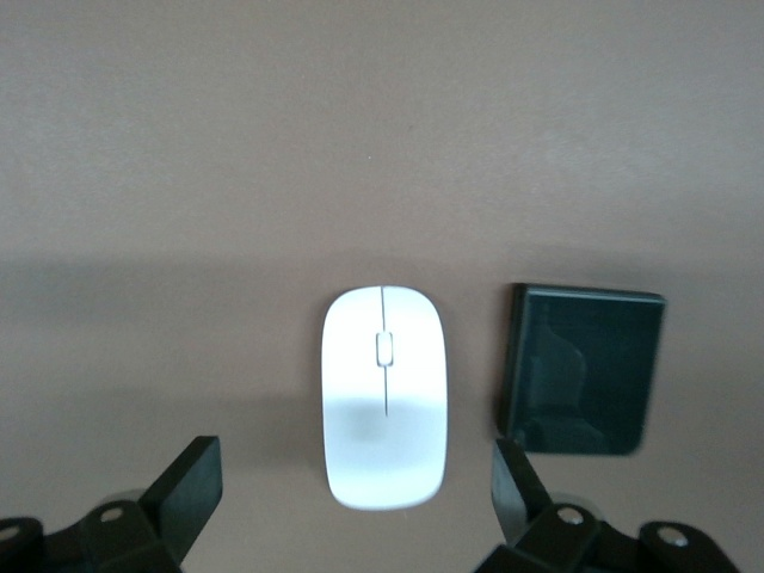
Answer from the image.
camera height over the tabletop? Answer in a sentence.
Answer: The lens's height over the tabletop is 0.219 meters.
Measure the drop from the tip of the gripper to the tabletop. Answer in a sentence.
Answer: The tool tip's height over the tabletop is 0.065 meters.
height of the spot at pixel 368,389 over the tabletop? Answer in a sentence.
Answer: The spot at pixel 368,389 is 0.025 meters above the tabletop.
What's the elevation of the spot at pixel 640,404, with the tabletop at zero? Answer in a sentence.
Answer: The spot at pixel 640,404 is 0.017 meters above the tabletop.
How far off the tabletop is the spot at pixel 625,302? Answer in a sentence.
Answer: Measured up from the tabletop, the spot at pixel 625,302 is at 0.018 meters.
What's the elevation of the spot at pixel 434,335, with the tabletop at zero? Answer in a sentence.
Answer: Relative to the tabletop, the height of the spot at pixel 434,335 is 0.022 meters.
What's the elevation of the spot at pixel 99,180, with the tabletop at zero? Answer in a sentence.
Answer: Relative to the tabletop, the height of the spot at pixel 99,180 is 0.000 meters.
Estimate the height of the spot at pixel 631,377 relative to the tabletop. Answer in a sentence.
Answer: Relative to the tabletop, the height of the spot at pixel 631,377 is 0.018 meters.
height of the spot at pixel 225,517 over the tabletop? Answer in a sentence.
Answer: Relative to the tabletop, the height of the spot at pixel 225,517 is 0.000 meters.
